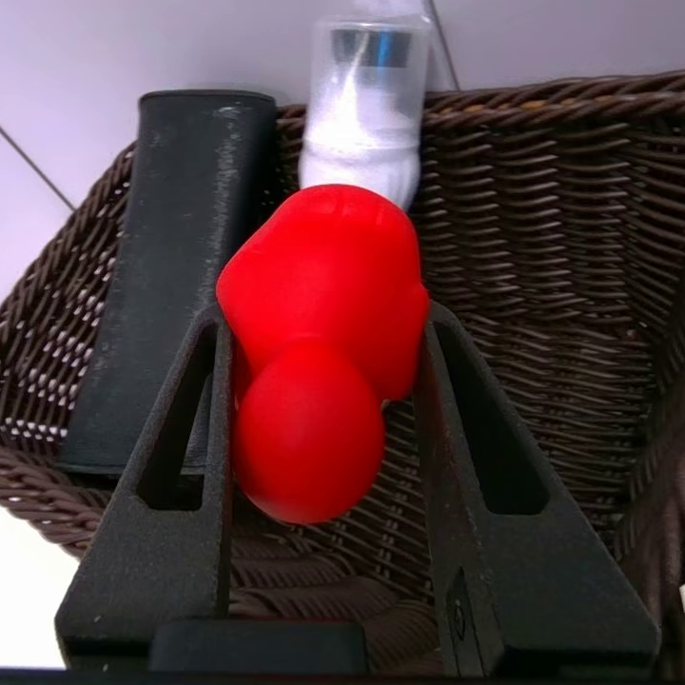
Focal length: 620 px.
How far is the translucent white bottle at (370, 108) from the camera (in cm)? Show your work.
Actual span: about 4.0 cm
Edge pixels: (308, 104), (422, 113)
Apparent span = sqrt((422 - 308)^2 + (113 - 104)^2) = 114 px
Depth = focal length * actual span / apparent span = 620 * 4.0 / 114 = 21.8 cm
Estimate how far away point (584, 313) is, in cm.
24.6
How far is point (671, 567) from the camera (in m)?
0.114
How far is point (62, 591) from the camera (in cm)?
31.4
